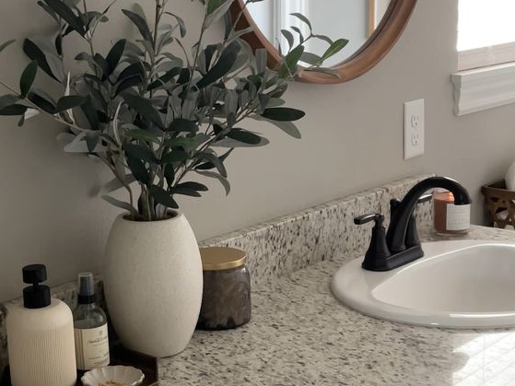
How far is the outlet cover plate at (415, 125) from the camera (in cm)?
198.6
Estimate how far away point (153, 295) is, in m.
1.271
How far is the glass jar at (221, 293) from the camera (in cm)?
140.9
